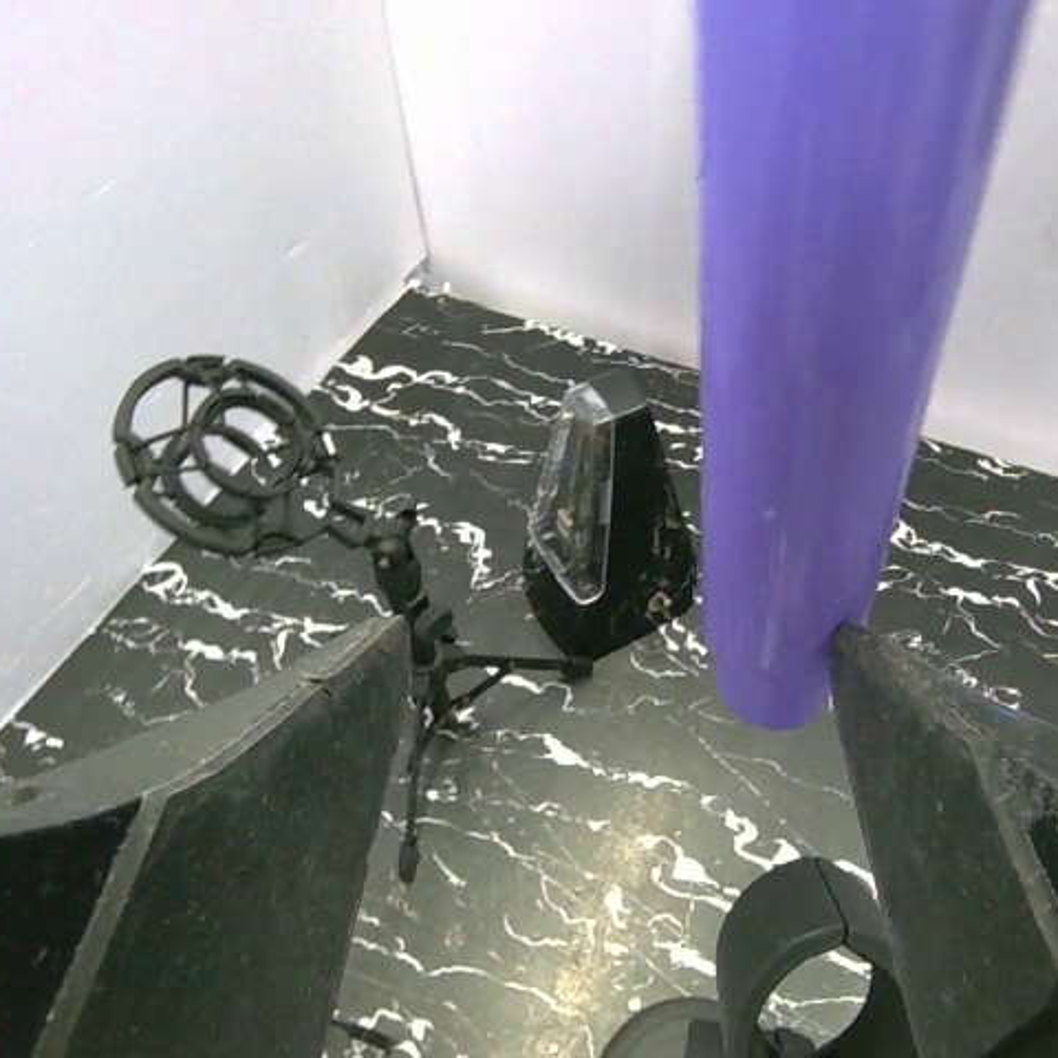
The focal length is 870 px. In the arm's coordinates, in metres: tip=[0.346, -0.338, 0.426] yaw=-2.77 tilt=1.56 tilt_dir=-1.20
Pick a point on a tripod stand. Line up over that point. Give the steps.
Tripod stand: pixel (265, 505)
Spot straight below the gripper: (603, 1049)
Error right in the image ~ -0.155 m
Error up in the image ~ 0.171 m
Image right, in the arm's axes = (cos(yaw), sin(yaw)) = (cos(-2.77), sin(-2.77)) = (-0.932, -0.363)
Image up, in the arm's axes = (-sin(yaw), cos(yaw)) = (0.363, -0.932)
Move = error right * image right + error up * image up = -0.155 * (-0.932, -0.363) + 0.171 * (0.363, -0.932) = (0.207, -0.103) m
Goal = tip + move = (0.346, -0.338) + (0.207, -0.103) = (0.553, -0.441) m
Distance to move = sqrt(0.207**2 + (-0.103)**2) = 0.231 m
Lined up before moving (within 0.02 m)? 0.231 >= 0.02, so no
